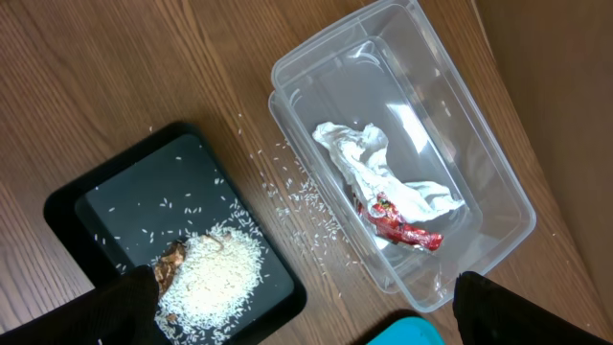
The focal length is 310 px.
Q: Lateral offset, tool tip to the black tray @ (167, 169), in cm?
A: left 17.4 cm
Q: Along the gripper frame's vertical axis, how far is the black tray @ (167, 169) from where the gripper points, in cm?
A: down 9.1 cm
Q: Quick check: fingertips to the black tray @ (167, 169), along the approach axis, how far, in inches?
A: 10.8 in
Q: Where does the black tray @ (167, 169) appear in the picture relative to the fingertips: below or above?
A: above
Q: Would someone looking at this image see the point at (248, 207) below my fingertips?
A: no
